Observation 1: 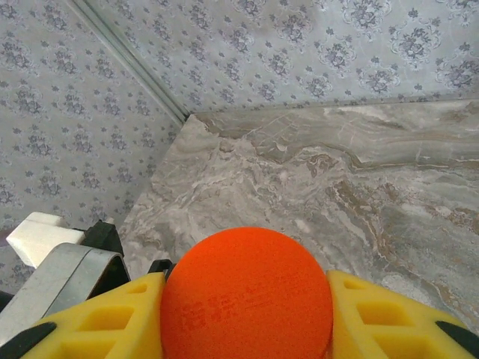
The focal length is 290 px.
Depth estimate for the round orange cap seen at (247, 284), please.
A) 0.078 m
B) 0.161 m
A) 0.078 m
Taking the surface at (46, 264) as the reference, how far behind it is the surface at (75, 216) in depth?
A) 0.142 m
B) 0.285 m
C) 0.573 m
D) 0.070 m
C) 0.573 m
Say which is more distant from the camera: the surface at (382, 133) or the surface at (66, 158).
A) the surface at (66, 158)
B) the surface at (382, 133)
A) the surface at (66, 158)
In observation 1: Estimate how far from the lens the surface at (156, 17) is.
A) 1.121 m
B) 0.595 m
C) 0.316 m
B) 0.595 m
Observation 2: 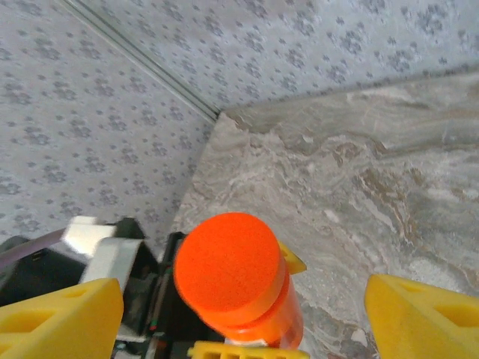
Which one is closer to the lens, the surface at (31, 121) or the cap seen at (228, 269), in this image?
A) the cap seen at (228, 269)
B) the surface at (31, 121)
A) the cap seen at (228, 269)
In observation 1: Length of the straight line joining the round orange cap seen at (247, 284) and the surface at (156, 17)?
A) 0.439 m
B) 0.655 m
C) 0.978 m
B) 0.655 m
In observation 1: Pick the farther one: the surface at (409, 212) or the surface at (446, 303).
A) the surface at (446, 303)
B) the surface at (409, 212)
B) the surface at (409, 212)
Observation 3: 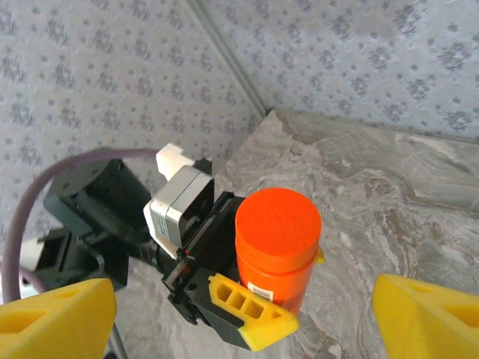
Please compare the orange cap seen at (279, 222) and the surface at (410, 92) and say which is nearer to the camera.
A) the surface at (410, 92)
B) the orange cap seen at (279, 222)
B) the orange cap seen at (279, 222)
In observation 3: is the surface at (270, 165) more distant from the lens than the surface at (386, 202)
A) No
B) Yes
B) Yes
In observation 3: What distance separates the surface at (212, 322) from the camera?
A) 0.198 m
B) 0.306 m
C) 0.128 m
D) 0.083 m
A) 0.198 m
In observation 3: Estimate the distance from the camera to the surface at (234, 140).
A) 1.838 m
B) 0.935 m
B) 0.935 m
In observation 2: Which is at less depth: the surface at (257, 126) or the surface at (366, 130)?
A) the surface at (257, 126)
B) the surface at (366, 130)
B) the surface at (366, 130)
